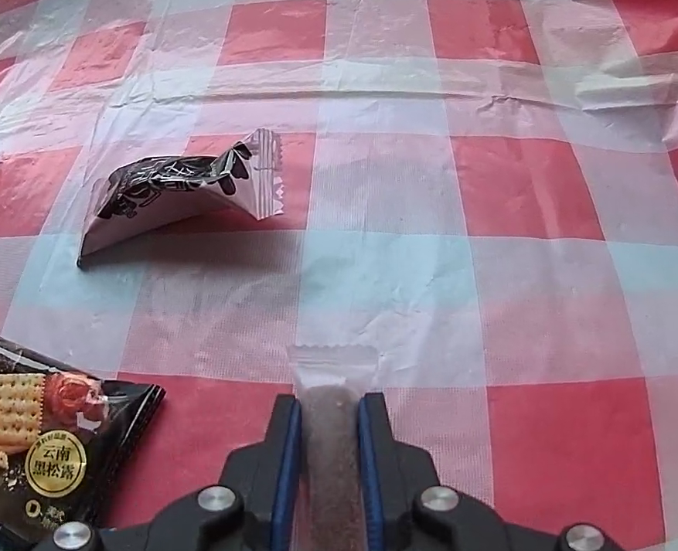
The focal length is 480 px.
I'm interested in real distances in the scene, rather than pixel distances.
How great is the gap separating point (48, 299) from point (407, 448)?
135 millimetres

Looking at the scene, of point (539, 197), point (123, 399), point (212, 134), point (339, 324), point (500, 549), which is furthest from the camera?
point (212, 134)

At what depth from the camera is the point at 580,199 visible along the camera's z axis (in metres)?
0.170

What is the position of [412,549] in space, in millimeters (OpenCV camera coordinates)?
(13, 48, 73)

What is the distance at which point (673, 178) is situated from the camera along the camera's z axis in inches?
7.01

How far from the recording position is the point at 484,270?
0.502ft

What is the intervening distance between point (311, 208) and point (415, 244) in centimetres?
3.9

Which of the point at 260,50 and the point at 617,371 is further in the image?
the point at 260,50

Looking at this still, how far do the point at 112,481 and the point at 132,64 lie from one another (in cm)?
21.9

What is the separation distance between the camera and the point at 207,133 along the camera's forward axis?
0.642 feet

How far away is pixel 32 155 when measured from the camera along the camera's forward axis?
0.645 feet

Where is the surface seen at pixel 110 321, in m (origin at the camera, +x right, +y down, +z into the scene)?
(-0.076, 0.015, 0.145)

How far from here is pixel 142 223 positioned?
158 mm

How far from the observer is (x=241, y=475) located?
0.292 ft

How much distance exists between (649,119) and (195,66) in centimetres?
23.2

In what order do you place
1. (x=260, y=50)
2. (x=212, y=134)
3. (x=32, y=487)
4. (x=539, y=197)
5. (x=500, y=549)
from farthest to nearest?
(x=260, y=50)
(x=212, y=134)
(x=539, y=197)
(x=32, y=487)
(x=500, y=549)

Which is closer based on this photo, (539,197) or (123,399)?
(123,399)

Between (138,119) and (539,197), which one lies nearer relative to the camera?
(539,197)

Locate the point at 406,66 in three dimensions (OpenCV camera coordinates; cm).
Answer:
(3.3, -10.1, 21.3)

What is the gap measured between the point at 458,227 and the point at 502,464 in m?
0.082

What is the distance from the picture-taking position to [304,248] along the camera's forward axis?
160mm

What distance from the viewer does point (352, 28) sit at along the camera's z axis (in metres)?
0.228

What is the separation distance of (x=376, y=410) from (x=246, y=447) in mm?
33
